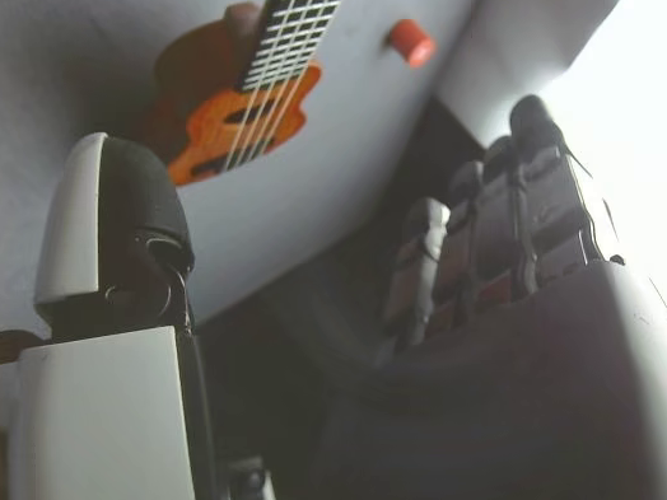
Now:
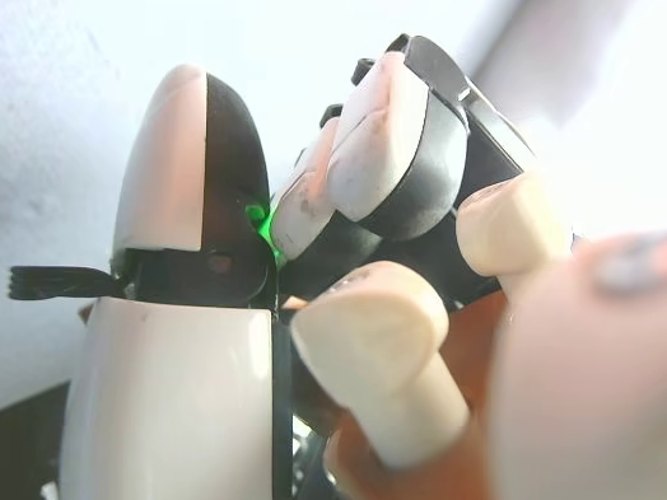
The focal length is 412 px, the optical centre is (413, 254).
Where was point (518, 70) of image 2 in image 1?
out of view
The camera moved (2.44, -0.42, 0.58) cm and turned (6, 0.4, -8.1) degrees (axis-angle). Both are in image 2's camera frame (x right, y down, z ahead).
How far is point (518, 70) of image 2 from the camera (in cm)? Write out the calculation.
Same point in image 1: out of view, so can't triangulate
Estimated depth ≈ 40.0 cm
